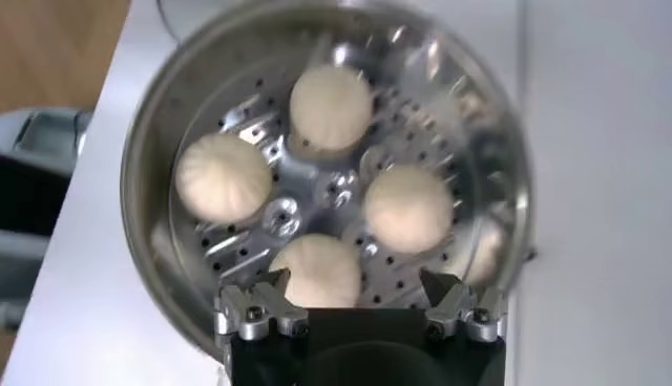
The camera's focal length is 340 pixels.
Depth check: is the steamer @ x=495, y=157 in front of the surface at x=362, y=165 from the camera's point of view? yes
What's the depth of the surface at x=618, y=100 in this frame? 21.7 inches.
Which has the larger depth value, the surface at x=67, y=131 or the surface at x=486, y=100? The surface at x=67, y=131 lies farther out.
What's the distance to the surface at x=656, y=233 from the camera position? Maybe 19.9 inches.
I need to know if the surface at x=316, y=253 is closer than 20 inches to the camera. yes
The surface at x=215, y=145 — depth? I'd say 10.5 inches.
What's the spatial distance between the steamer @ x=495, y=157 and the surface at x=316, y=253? That's roughly 6.3 inches.
